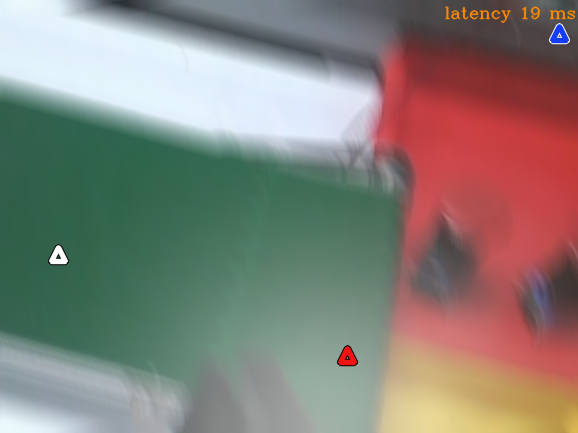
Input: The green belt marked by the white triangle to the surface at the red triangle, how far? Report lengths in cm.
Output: 14.5
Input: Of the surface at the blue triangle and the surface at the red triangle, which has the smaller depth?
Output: surface at the red triangle
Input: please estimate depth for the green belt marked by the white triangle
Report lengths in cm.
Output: 34.7
